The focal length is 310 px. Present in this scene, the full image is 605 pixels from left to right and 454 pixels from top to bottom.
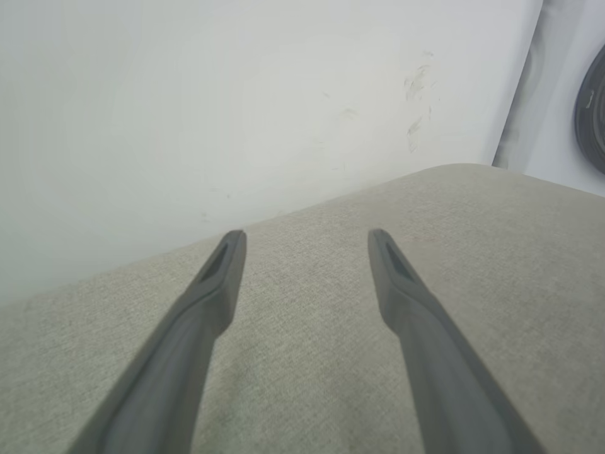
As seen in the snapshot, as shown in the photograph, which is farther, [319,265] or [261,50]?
[261,50]

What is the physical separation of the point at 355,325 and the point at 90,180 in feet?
1.088

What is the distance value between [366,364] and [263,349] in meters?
0.056

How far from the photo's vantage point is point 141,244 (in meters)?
0.409

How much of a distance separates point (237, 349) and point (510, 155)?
1.048 metres

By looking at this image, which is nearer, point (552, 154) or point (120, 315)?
point (120, 315)

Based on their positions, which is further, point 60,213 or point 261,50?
point 261,50

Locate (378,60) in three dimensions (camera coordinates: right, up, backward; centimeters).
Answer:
(13.3, 29.4, -52.6)

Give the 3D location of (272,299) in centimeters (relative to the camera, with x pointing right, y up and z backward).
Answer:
(-2.0, -4.8, -20.8)

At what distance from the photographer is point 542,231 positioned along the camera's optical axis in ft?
0.945

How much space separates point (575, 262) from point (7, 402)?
1.257 ft

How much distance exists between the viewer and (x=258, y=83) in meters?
0.418

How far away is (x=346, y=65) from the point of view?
19.33 inches

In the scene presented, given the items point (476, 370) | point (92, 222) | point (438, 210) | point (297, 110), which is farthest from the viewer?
point (297, 110)

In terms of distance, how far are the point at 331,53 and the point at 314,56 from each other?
0.108 feet

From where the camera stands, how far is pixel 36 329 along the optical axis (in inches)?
7.55

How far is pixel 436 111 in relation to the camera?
0.671 m

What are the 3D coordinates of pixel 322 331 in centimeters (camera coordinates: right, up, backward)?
(1.2, -6.1, -18.2)

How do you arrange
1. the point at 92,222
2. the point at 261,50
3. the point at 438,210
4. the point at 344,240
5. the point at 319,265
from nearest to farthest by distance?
the point at 319,265 → the point at 344,240 → the point at 438,210 → the point at 92,222 → the point at 261,50

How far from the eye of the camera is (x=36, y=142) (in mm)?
307

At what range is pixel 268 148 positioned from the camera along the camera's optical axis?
467 mm

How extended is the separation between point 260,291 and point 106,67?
0.290m

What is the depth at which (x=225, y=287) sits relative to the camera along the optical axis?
0.080m
